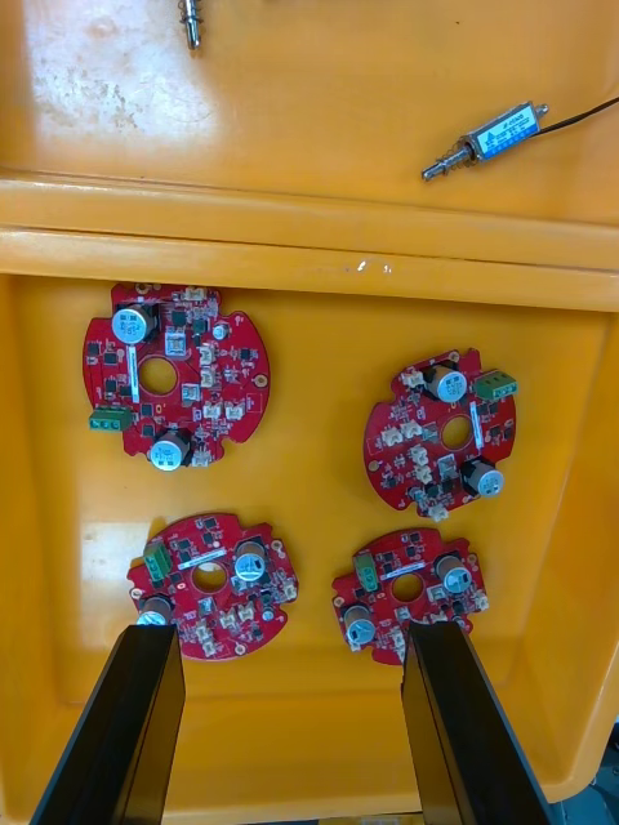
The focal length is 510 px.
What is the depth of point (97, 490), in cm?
27.0
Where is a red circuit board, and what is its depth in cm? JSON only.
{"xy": [493, 431], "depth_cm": 27.7}
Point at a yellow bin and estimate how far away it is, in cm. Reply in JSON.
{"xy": [295, 164], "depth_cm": 22.6}
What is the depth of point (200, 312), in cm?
23.3
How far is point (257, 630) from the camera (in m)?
0.292
